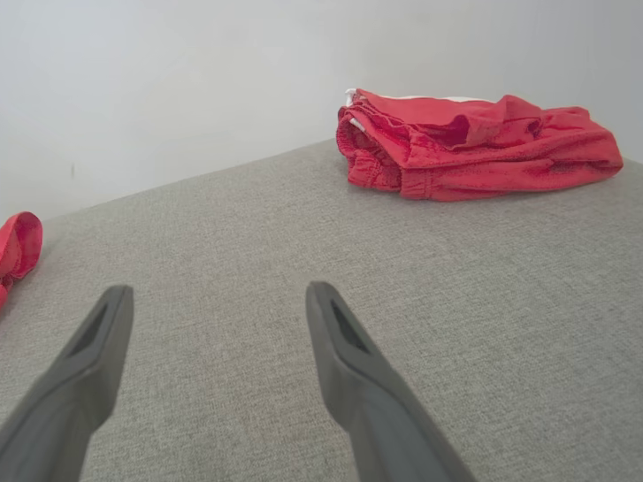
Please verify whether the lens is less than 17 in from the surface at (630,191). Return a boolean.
true
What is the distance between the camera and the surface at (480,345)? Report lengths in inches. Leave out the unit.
8.1
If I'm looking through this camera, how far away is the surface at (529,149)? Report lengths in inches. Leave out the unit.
11.9
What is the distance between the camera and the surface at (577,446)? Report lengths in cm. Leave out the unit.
16.6
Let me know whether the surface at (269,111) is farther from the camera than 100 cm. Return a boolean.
false
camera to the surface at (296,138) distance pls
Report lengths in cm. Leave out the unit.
63.6
